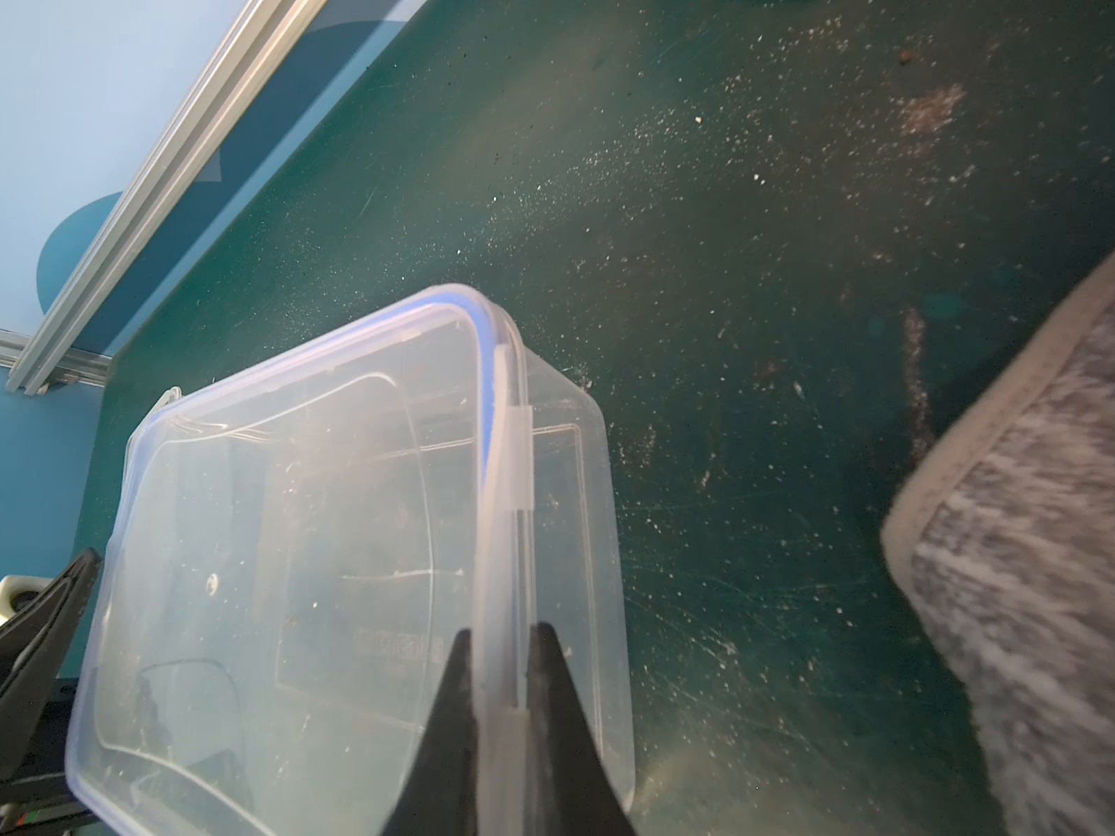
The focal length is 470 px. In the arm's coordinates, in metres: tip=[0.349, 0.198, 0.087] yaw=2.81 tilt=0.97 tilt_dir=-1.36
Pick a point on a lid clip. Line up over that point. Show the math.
Lid clip: at (514, 464)
Going straight down, the gripper lands at: (637, 623)
Offset right in the picture ≈ 0.008 m (measured in the arm's xy plane; from this camera angle, the point appears left of the landing spot)
Offset up in the picture ≈ 0.036 m
Picture right, in the arm's axes = (cos(yaw), sin(yaw)) = (cos(2.81), sin(2.81)) = (-0.946, 0.326)
Picture up, in the arm's axes = (-sin(yaw), cos(yaw)) = (-0.326, -0.946)
Move = offset right × picture right + offset up × picture up = 0.008 × (-0.946, 0.326) + 0.036 × (-0.326, -0.946) = (-0.019, -0.031) m
New position = tip + move = (0.349, 0.198) + (-0.019, -0.031) = (0.330, 0.167) m
Length of the move = √((-0.019)² + (-0.031)²) = 0.036 m
Lined up to begin with (within 0.02 m)? 0.036 ≥ 0.02, so no
